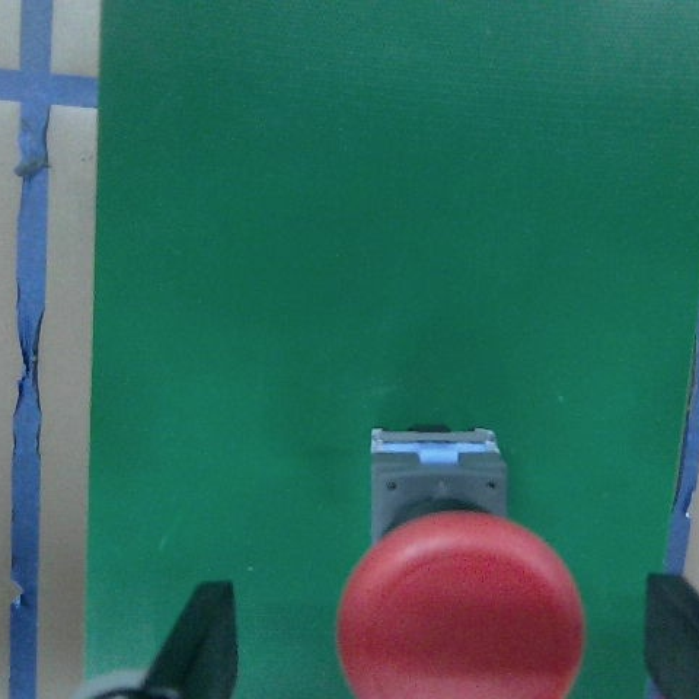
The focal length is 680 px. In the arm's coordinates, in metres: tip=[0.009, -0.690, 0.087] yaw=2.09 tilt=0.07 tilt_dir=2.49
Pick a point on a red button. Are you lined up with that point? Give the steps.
Red button: pixel (462, 605)
Spot straight below the gripper: (435, 593)
Gap right in the picture: about 0.001 m
Gap up in the picture: about 0.012 m
Picture right, in the arm's axes = (cos(yaw), sin(yaw)) = (cos(2.09), sin(2.09)) = (-0.496, 0.868)
Picture up, in the arm's axes = (-sin(yaw), cos(yaw)) = (-0.868, -0.496)
Move = gap right * picture right + gap up * picture up = 0.001 * (-0.496, 0.868) + 0.012 * (-0.868, -0.496) = (-0.011, -0.005) m
Target = tip + move = (0.009, -0.690) + (-0.011, -0.005) = (-0.002, -0.695) m
Length of the move = sqrt((-0.011)^2 + (-0.005)^2) = 0.012 m
Lined up (within 0.02 m)? 0.012 < 0.02, so yes
